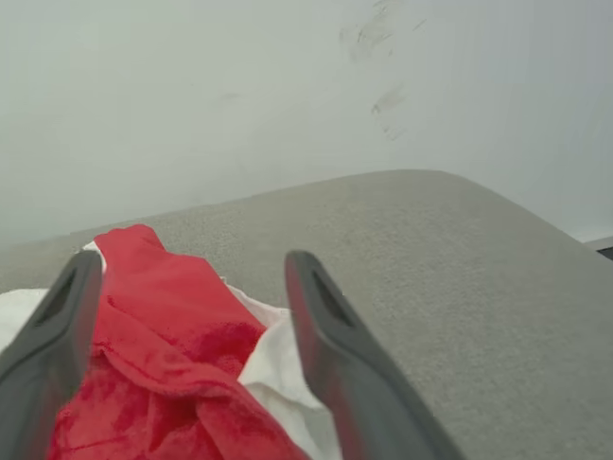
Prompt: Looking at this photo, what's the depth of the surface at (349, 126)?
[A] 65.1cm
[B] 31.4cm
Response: A

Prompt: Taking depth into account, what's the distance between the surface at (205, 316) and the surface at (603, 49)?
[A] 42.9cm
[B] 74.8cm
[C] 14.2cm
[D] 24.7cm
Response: B

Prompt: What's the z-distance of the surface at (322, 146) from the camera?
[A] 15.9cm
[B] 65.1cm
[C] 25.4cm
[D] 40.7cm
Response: B

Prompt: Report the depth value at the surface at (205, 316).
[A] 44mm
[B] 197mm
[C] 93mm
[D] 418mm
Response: B

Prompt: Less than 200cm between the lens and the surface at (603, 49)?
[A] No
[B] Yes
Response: B

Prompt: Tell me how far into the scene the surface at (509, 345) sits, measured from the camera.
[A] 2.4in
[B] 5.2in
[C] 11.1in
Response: C

